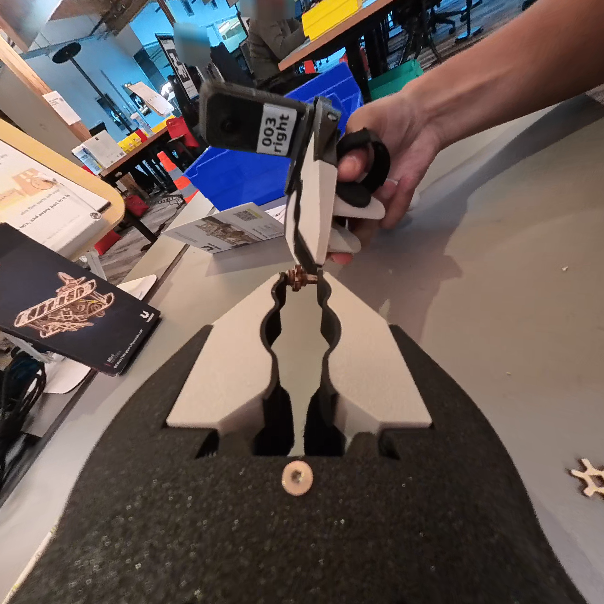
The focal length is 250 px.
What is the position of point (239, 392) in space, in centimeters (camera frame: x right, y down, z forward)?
(-1.7, 2.5, 7.0)

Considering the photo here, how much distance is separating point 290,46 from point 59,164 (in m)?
1.75

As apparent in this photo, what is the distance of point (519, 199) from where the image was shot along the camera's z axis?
215 mm

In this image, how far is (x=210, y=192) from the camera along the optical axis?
456 millimetres

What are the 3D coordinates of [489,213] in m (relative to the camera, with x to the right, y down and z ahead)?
(0.163, -0.078, 0.221)

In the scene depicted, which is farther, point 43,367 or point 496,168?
point 43,367

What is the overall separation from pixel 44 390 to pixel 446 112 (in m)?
0.61

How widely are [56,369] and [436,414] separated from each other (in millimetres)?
548

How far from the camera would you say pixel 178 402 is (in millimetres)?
68

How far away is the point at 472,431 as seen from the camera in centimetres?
6.2

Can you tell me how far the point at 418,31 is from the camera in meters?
2.24

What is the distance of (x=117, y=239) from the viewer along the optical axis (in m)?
3.84

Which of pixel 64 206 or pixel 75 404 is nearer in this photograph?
pixel 75 404

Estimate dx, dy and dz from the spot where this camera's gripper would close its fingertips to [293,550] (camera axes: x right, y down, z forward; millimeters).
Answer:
(-1, 55, -112)

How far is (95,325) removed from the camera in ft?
0.99

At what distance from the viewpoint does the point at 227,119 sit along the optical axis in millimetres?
203

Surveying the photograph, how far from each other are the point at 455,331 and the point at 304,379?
11.2cm

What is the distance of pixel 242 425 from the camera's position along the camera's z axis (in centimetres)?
6.6

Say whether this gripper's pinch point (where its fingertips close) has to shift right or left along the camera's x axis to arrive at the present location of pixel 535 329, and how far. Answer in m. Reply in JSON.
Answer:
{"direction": "right", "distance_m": 0.138}

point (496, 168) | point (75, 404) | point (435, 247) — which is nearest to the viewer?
point (435, 247)

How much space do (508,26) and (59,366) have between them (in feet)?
2.22

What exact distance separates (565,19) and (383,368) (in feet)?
1.06

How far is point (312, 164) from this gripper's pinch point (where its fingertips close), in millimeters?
72

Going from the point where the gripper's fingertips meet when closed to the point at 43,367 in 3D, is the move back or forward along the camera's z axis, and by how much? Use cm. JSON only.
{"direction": "forward", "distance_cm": 24.6}

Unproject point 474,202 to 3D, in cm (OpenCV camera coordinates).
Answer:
(16.2, -9.3, 23.7)

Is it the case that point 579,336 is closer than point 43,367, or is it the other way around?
point 579,336

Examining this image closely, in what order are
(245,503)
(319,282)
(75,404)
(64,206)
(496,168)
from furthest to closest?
1. (64,206)
2. (75,404)
3. (496,168)
4. (319,282)
5. (245,503)
